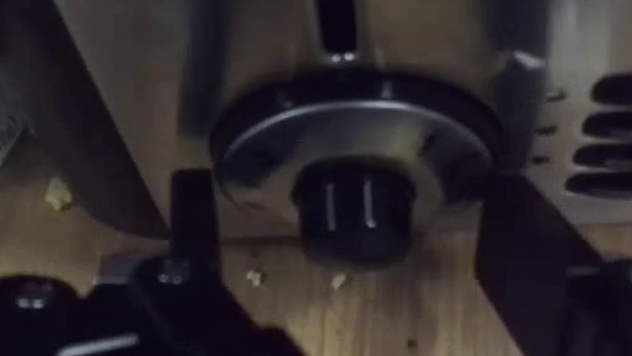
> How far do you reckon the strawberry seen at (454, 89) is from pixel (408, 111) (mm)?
No strawberry in view
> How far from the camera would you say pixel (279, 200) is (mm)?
Approx. 164 millimeters
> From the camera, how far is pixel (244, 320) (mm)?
Approx. 109 millimeters
